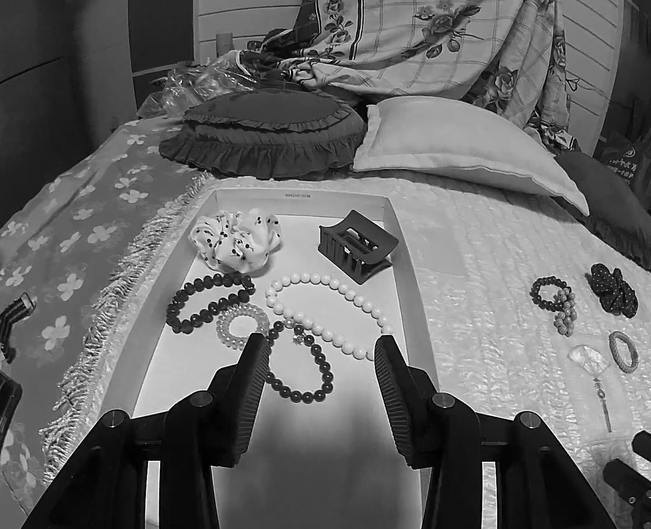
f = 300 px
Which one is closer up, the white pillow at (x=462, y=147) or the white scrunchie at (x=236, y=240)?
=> the white scrunchie
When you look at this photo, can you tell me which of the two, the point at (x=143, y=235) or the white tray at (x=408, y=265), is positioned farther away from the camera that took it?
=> the point at (x=143, y=235)
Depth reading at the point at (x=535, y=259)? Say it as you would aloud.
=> thirty-three centimetres
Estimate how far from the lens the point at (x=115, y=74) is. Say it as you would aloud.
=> ninety-five centimetres
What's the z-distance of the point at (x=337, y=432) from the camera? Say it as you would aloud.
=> seventeen centimetres
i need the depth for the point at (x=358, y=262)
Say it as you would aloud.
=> twenty-six centimetres
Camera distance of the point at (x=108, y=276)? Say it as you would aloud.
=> twenty-six centimetres
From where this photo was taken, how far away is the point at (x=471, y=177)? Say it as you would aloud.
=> forty-two centimetres
